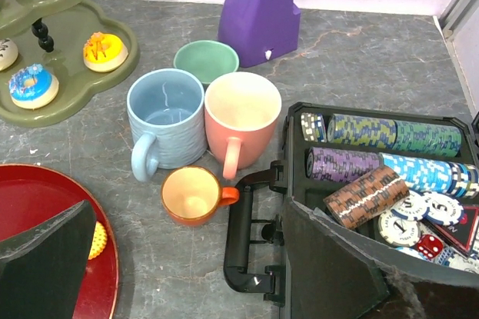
Operator: From the camera's perspective, should a hand pushing the pink mug near (243, 101) sideways toward the gripper start on its left or right side?
Options: left | right
Robot: right
Operator: After swapping the positions of the pink mug near (243, 101) and the blue mug near (166, 92) in an editor, which side of the blue mug near (166, 92) is the pink mug near (243, 101) on, left or right?
Options: right | left
Robot: left
Operator: A card covers exactly one half of the image, left or right. Which half must it be if the blue mug near (166, 92) is hidden?
Options: left | right
Robot: left
